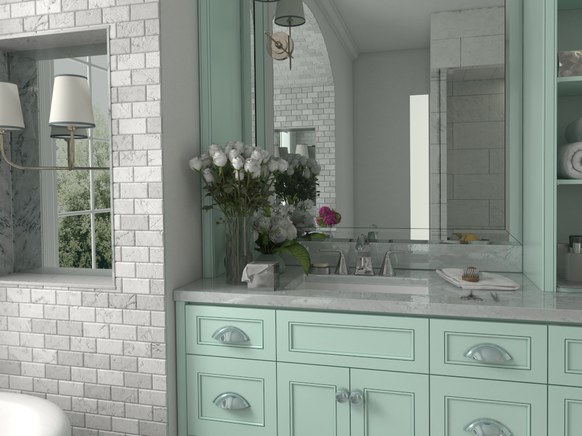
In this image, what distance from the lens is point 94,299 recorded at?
7.12 ft

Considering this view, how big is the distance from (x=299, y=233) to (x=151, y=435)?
1.19 metres

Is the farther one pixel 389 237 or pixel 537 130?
pixel 389 237

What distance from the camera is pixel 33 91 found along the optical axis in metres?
2.44

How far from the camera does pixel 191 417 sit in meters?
2.15

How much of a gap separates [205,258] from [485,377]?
1.32m

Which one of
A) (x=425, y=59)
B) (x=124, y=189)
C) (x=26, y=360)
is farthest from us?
(x=425, y=59)

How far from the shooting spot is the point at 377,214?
2.63 m

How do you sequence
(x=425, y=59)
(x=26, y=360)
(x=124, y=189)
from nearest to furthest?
(x=124, y=189), (x=26, y=360), (x=425, y=59)

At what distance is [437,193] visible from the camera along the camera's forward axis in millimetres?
2550

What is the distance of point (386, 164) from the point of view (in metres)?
2.61

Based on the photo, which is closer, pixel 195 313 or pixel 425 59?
pixel 195 313

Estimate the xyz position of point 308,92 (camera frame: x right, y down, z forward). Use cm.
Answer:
(9, -56, 271)

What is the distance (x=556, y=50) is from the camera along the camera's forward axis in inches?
78.6

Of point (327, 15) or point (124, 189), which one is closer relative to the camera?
point (124, 189)

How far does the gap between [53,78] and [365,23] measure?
5.16 ft

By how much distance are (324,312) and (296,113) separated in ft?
3.86

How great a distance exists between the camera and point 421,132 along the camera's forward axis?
2.56 meters

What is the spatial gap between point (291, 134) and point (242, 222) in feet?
2.35

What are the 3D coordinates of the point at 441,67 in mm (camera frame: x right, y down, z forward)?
(757, -651, 2527)

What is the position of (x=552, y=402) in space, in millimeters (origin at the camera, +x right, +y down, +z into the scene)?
(924, 728, 1782)

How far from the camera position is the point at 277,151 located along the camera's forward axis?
276cm

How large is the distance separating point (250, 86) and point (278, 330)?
138 cm
